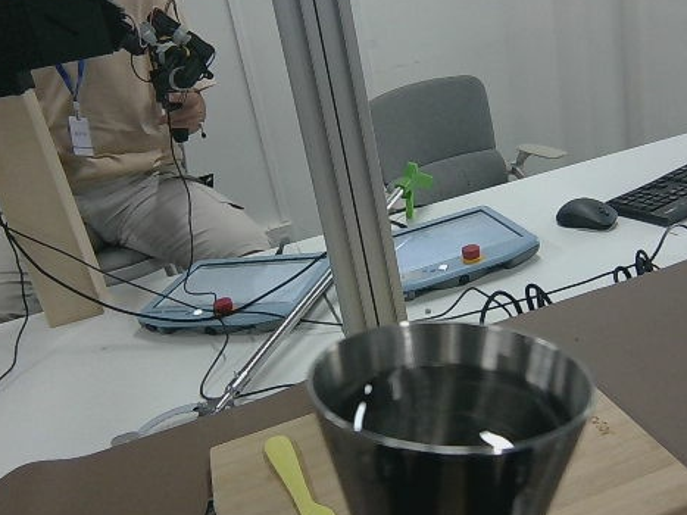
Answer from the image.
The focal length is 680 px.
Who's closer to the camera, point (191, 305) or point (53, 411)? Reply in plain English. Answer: Point (53, 411) is the nearer one.
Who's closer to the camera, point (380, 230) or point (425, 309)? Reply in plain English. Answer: Point (380, 230) is the nearer one.
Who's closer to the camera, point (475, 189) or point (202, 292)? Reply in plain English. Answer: Point (202, 292) is the nearer one.
